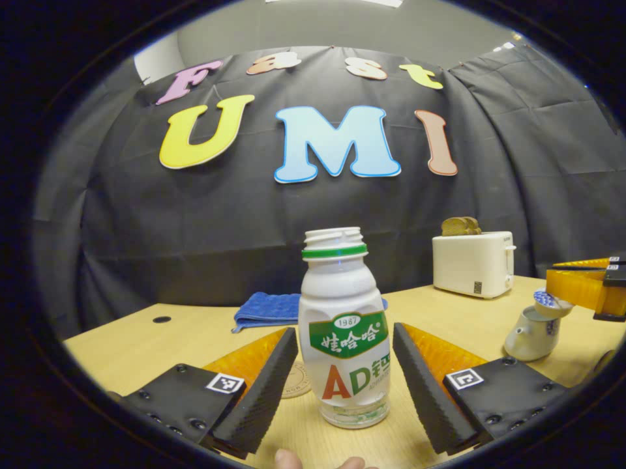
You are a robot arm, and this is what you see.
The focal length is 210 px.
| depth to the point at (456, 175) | 59 centimeters |
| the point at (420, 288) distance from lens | 53 centimeters |
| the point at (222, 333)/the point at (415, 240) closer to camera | The point at (222, 333) |
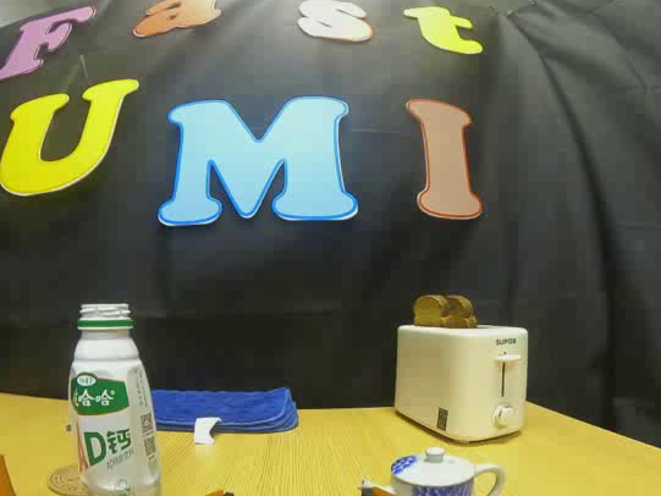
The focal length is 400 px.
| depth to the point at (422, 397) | 50 centimeters |
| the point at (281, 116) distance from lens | 73 centimeters |
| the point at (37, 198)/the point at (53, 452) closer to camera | The point at (53, 452) |
